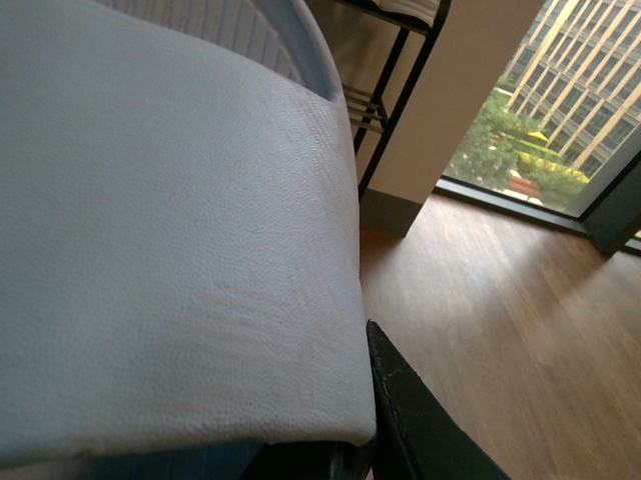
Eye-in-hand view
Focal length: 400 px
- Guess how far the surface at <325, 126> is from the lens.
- About 8.8 centimeters.
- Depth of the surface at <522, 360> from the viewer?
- 86.5 centimeters, roughly.
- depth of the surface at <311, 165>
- The depth is 7.9 centimeters.
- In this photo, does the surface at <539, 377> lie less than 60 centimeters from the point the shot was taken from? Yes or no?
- No
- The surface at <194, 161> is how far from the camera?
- It's roughly 6.5 centimeters from the lens.
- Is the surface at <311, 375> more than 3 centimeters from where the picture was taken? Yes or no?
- Yes
